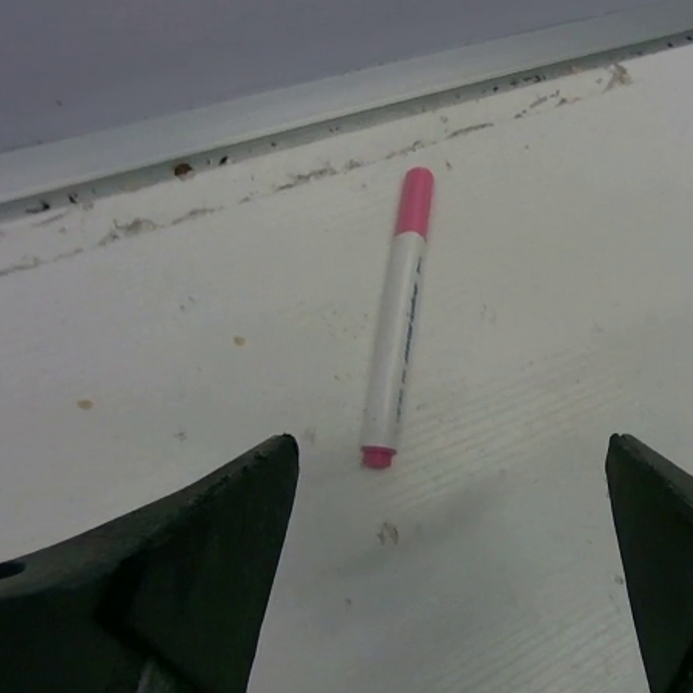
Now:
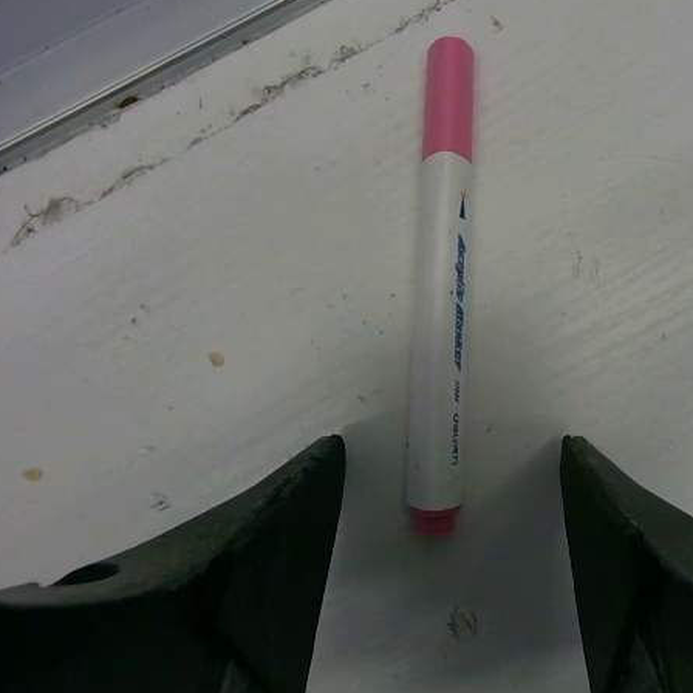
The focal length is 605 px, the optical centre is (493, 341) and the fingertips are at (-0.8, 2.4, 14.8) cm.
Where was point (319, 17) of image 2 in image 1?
[338, 140]
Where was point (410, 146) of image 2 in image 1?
[388, 226]
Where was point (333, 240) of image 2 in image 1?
[330, 275]
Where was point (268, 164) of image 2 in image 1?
[293, 222]
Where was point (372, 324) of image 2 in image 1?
[349, 331]
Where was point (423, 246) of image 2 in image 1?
[389, 287]
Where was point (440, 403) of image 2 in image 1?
[392, 382]
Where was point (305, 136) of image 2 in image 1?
[320, 209]
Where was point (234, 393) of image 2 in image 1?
[248, 364]
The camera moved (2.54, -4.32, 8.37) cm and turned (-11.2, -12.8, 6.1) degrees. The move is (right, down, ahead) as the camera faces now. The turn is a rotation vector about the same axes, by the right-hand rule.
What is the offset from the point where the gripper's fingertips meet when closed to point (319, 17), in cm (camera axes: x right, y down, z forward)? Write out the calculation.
Same point in image 1: (338, 140)
Lens distortion: small
Without the rotation = (338, 140) rotated by (11.2, 12.8, -6.1) degrees = (442, 20)
Parallax in x = 442 - 319 = 123 px
Pixels from centre = 442 - 493 = -51 px
Depth = (focal length * move right - pixels from centre * move ahead) / parallax = (605 * 2.54 - (-51) * 8.37) / 123 = (1536.7 - (-426.87)) / 123 = 1963.57 / 123 = 16.0 cm
Right of the camera ≈ -4.7 cm
Down from the camera ≈ -8.7 cm
From the fingertips = (right, down, depth) - fingertips = (-4.7, -8.7, 16.0) - (-0.8, 2.4, 14.8) = (-3.9, -11.1, 1.2) cm
Between the fingers? no
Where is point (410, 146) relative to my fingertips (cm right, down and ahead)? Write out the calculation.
Same point in image 1: (388, 226)
Lens distortion: small
Without the rotation = (388, 226) rotated by (11.2, 12.8, -6.1) degrees = (504, 105)
Parallax in x = 504 - 410 = 94 px
Pixels from centre = 504 - 493 = 11 px
Depth = (focal length * move right - pixels from centre * move ahead) / parallax = (605 * 2.54 - 11 * 8.37) / 94 = (1536.7 - 92.07) / 94 = 1444.63 / 94 = 15.4 cm
Right of the camera = (x - centre x) * depth / focal length = (410 - 493) * 15.4 / 605 = -2.1 cm
Down from the camera = (y - centre y) * depth / focal length = (146 - 341) * 15.4 / 605 = -5.0 cm
From the fingertips = (right, down, depth) - fingertips = (-2.1, -5.0, 15.4) - (-0.8, 2.4, 14.8) = (-1.3, -7.4, 0.6) cm
Between the fingers? no
